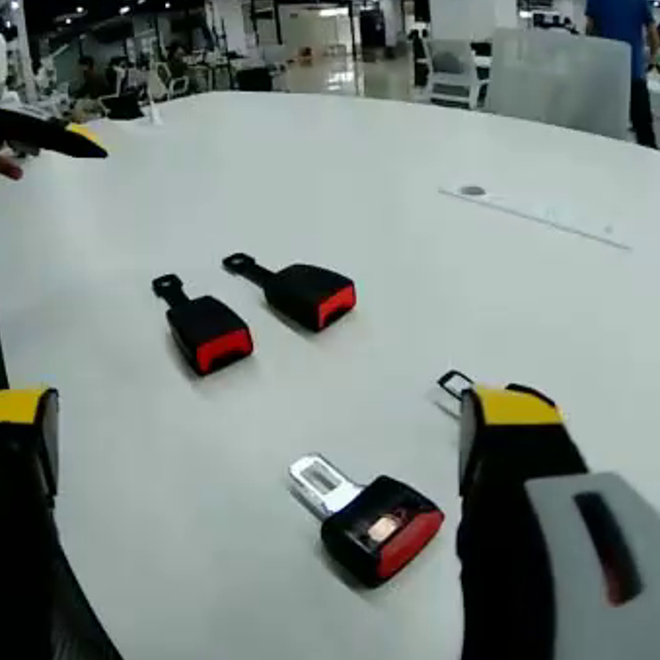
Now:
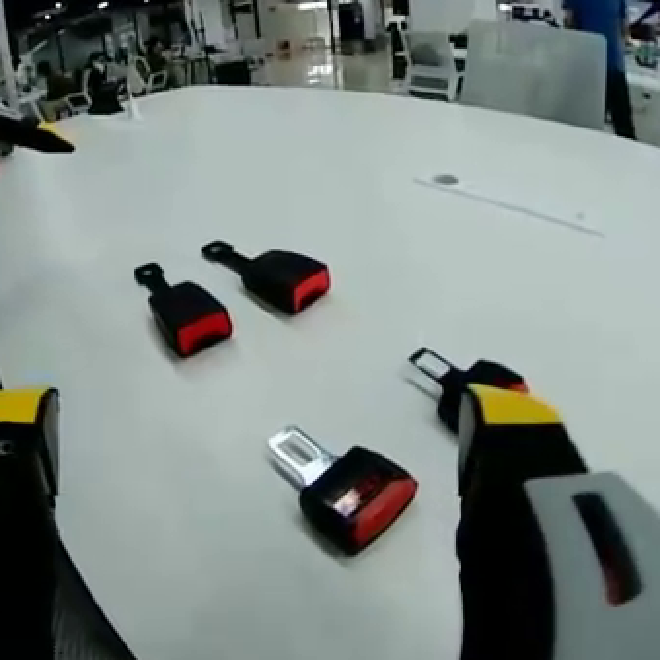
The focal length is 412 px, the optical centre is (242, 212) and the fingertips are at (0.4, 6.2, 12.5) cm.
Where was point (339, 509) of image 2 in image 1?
[363, 543]
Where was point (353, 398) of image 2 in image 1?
[377, 422]
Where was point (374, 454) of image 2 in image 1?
[400, 484]
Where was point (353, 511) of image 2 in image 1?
[378, 545]
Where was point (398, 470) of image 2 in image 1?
[424, 501]
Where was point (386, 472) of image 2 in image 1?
[412, 503]
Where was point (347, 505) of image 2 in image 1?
[372, 539]
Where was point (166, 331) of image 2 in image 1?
[184, 348]
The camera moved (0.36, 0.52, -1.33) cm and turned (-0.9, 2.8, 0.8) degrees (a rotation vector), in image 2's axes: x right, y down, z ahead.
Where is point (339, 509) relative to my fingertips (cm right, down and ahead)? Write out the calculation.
Match in image 1: (363, 543)
Lens distortion: too large to triangulate
Estimated depth ≈ 15.5 cm
Right of the camera ≈ 4.6 cm
Down from the camera ≈ 14.2 cm
Offset = (right, down, depth) − fingertips = (4.6, 14.2, 15.5) − (0.4, 6.2, 12.5) = (4.2, 8.0, 3.0) cm
Would the fingertips close on that exact spot? no
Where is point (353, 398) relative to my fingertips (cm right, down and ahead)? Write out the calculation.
Match in image 1: (377, 422)
Lens distortion: too large to triangulate
Estimated depth ≈ 25.0 cm
Right of the camera ≈ 7.5 cm
Down from the camera ≈ 12.5 cm
Offset = (right, down, depth) − fingertips = (7.5, 12.5, 25.0) − (0.4, 6.2, 12.5) = (7.1, 6.3, 12.5) cm
Would the fingertips close on that exact spot? no
